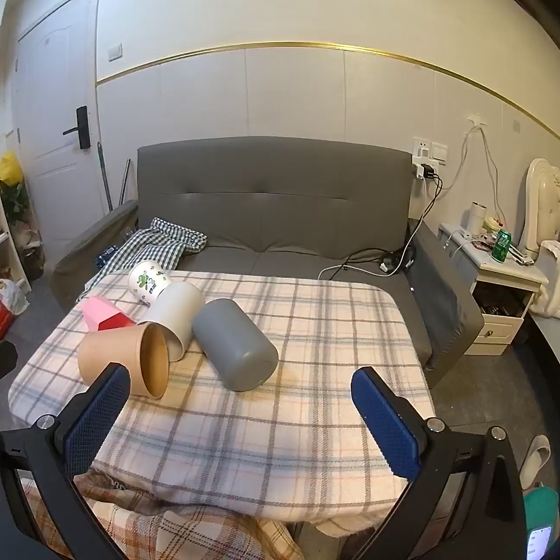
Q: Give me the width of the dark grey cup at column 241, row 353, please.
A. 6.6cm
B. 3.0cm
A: A.
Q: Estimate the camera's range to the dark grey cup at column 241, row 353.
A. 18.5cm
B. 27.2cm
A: B.
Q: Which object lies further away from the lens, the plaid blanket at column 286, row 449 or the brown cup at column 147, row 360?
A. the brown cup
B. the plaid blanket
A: A.
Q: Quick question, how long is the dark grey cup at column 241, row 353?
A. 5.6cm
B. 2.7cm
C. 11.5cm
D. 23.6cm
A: C.
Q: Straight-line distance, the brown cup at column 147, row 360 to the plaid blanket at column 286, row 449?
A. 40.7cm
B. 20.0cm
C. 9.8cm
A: B.
